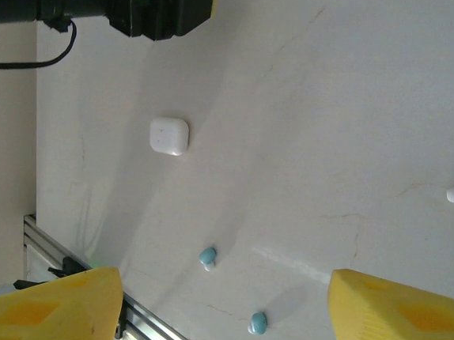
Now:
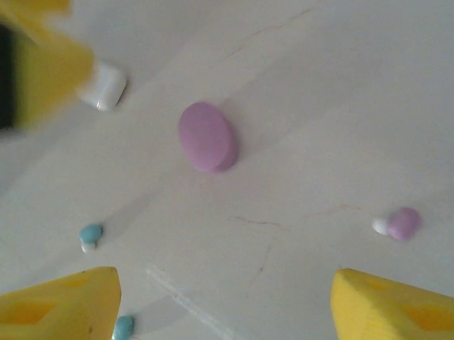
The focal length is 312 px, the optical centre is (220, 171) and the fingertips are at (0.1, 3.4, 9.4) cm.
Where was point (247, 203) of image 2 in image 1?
[325, 202]
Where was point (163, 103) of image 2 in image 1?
[224, 134]
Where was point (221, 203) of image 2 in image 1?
[303, 207]
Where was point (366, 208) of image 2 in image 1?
[435, 182]
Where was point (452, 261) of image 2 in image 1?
out of view
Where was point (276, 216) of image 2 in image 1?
[354, 207]
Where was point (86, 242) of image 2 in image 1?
[207, 263]
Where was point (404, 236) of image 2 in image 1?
out of view
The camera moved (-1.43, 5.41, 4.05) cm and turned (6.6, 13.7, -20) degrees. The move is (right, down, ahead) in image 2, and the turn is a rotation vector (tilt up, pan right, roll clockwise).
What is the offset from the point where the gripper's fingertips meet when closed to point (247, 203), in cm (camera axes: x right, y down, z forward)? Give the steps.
Match in image 1: (325, 202)
Lens distortion: small
Corrected for the turn = (325, 202) rotated by (-6.6, -13.7, 20) degrees = (227, 257)
Parallax in y = 257 − 203 = 54 px
Pixels from centre = 257 − 171 = 86 px
Depth = (focal length × move down − pixels from centre × move ahead) / parallax = (312 × 5.41 − 86 × 4.05) / 54 = (1687.92 − 348.3) / 54 = 1339.62 / 54 = 24.8 cm
Right of the camera = (x − centre x) × depth / focal length = (247 − 220) × 24.8 / 312 = 2.1 cm
Down from the camera = (y − centre y) × depth / focal length = (203 − 171) × 24.8 / 312 = 2.5 cm
Offset = (right, down, depth) − fingertips = (2.1, 2.5, 24.8) − (0.1, 3.4, 9.4) = (2.0, -0.9, 15.4) cm
Between the fingers? no
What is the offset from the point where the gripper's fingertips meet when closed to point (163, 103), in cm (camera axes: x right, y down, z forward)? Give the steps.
Match in image 1: (224, 134)
Lens distortion: small
Corrected for the turn = (224, 134) rotated by (-6.6, -13.7, 20) degrees = (156, 160)
Parallax in y = 160 − 103 = 57 px
Pixels from centre = 160 − 171 = -11 px
Depth = (focal length × move down − pixels from centre × move ahead) / parallax = (312 × 5.41 − (-11) × 4.05) / 57 = (1687.92 − (-44.55)) / 57 = 1732.47 / 57 = 30.4 cm
Right of the camera = (x − centre x) × depth / focal length = (163 − 220) × 30.4 / 312 = -5.6 cm
Down from the camera = (y − centre y) × depth / focal length = (103 − 171) × 30.4 / 312 = -6.6 cm
Offset = (right, down, depth) − fingertips = (-5.6, -6.6, 30.4) − (0.1, 3.4, 9.4) = (-5.7, -10.0, 21.0) cm
Between the fingers? no
